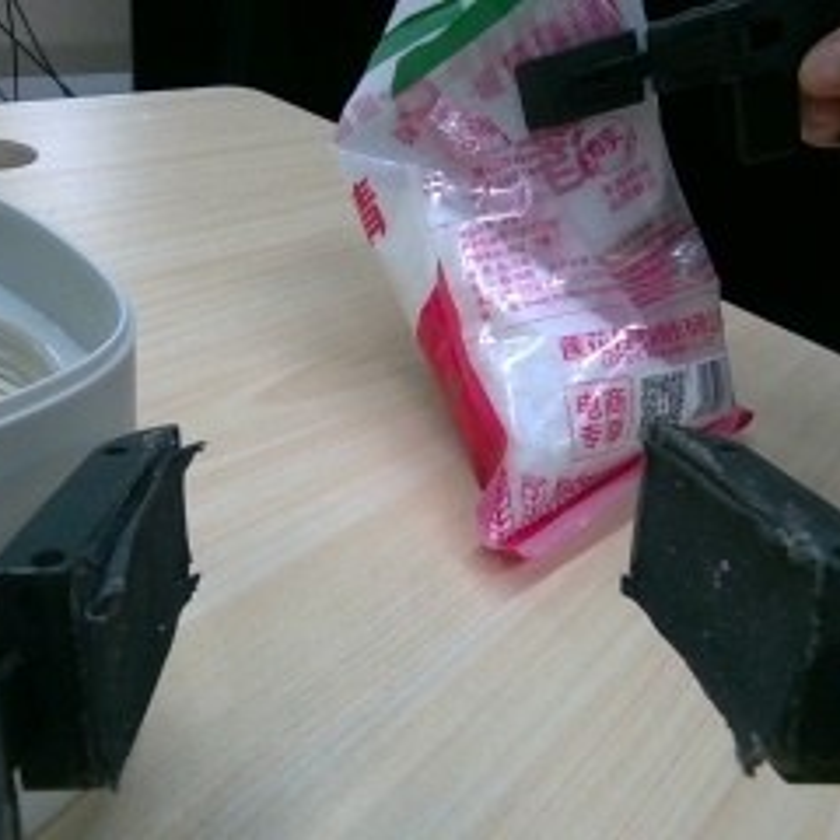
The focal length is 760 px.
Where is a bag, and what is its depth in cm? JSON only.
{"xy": [558, 299], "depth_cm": 25.6}
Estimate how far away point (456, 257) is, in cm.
25.4
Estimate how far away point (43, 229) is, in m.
0.13
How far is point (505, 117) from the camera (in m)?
0.25
